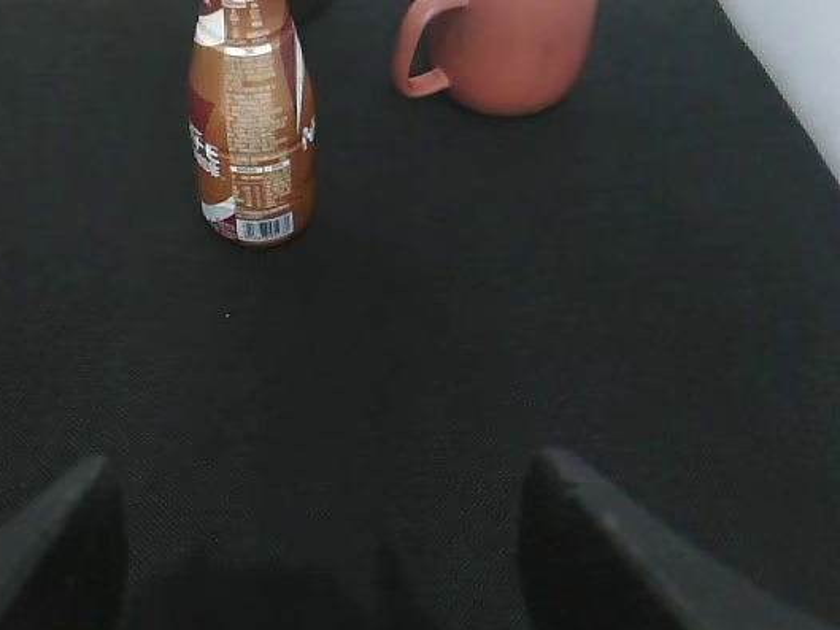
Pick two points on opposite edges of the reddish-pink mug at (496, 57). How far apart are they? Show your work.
Real size: about 10.2 cm
Edge pixels: (394, 57), (585, 57)
Size in the image = 585 - 394 = 191 px
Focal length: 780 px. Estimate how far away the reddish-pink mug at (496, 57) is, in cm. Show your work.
Distance from the camera = focal length * real size / size in the image = 780 * 10.2 / 191 = 41.7 cm
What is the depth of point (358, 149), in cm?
40.9
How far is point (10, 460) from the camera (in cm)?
30.2
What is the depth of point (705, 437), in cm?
31.2
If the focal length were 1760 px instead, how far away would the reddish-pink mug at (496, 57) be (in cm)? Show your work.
Distance from the camera = focal length * real size / size in the image = 1760 * 10.2 / 191 = 94.0 cm
